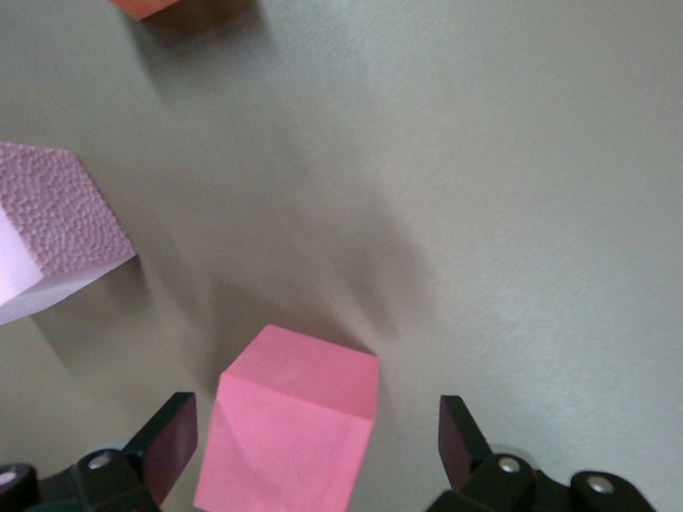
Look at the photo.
How much deeper does the spot at 521,339 sit in the image than the rose-pink block located at 290,421?
[A] 0.054 m
[B] 0.013 m
[C] 0.027 m
[A]
Work out how far the paler pink block located at 48,229 is from the camera's viewpoint.
[A] 0.327 m
[B] 0.080 m
[C] 0.661 m
[D] 0.162 m
[D]
Where along the depth axis is the spot at 634,370, counting from the camera?
[A] 0.346 m
[B] 0.063 m
[C] 0.196 m
[D] 0.112 m
[C]
